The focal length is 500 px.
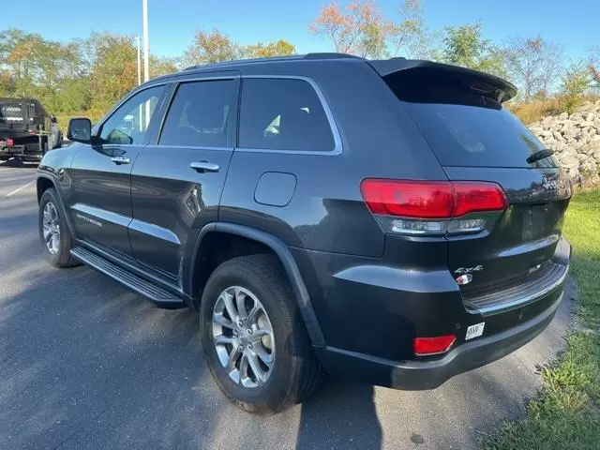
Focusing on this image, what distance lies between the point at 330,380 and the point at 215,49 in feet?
126

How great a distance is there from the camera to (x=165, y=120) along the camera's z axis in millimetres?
3723

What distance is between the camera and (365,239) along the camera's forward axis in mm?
2240

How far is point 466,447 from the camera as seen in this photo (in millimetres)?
2627

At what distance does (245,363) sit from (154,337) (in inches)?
46.5

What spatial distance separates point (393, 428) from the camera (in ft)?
9.15

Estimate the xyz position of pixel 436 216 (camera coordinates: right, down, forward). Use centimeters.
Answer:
(59, -4, 216)

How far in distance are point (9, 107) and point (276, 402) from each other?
1700 centimetres

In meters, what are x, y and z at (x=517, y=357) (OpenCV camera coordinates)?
(1.60, 0.98, 3.69)

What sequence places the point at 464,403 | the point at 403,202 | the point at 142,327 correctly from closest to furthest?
1. the point at 403,202
2. the point at 464,403
3. the point at 142,327

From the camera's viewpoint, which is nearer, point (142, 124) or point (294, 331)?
point (294, 331)

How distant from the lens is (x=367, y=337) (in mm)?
2307

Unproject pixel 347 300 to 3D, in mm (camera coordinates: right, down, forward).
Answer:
(218, 348, 2305)

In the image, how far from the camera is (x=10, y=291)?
183 inches

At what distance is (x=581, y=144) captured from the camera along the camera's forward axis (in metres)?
13.4

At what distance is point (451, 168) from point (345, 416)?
5.11 ft

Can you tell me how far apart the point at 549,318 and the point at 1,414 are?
3.16 meters

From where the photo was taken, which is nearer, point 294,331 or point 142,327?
point 294,331

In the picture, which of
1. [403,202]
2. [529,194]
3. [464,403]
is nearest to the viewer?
[403,202]

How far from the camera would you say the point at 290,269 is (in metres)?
2.50

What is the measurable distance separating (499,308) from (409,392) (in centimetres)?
103

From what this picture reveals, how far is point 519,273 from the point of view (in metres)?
2.65

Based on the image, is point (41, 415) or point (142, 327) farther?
point (142, 327)
